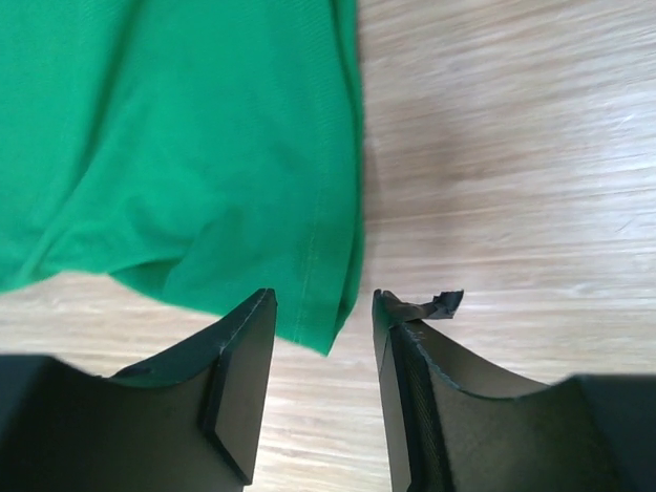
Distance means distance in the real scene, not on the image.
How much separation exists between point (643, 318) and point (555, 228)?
0.047 metres

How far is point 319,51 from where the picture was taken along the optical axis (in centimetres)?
15.6

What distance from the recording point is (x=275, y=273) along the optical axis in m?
0.194

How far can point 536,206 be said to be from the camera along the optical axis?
0.151m

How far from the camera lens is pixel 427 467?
0.247 ft

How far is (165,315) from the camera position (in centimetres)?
25.0

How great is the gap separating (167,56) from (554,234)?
0.587 feet

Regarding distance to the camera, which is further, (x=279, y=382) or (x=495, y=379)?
(x=279, y=382)

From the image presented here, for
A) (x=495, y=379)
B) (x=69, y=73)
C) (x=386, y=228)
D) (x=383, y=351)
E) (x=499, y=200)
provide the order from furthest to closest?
(x=69, y=73) > (x=386, y=228) > (x=499, y=200) > (x=383, y=351) > (x=495, y=379)

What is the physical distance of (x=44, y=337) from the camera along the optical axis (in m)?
0.311

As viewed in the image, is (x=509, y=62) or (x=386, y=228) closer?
(x=509, y=62)

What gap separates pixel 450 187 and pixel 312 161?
5.8 cm

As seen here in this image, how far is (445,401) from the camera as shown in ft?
0.213

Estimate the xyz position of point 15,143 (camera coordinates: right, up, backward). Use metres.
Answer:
(-0.186, 0.061, -0.243)

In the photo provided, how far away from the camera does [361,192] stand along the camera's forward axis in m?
0.174

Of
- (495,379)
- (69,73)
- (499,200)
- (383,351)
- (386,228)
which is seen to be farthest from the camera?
(69,73)

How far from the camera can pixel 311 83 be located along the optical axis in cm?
16.2

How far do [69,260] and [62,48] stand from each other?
120 mm

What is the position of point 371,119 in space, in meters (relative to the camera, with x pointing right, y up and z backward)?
(0.017, 0.050, -0.162)

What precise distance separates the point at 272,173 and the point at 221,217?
36mm

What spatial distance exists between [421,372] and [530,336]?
0.365 ft

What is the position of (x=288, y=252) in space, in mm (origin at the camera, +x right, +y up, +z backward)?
(-18, -3, -190)
